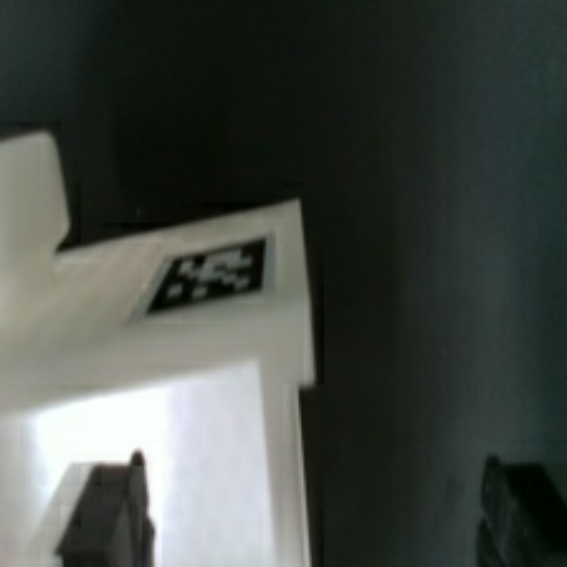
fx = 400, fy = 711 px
Could you work out the distance between the spot at (153, 380) and pixel (3, 216)? (in mm) Format: JSON
Answer:
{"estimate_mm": 35}
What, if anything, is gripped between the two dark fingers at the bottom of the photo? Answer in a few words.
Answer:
Nothing visible
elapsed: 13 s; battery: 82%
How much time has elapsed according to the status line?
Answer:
The elapsed time is 13 seconds.
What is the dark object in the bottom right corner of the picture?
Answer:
It looks like one of the gripper's fingers.
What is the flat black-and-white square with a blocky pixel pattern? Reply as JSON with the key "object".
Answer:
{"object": "fiducial marker"}
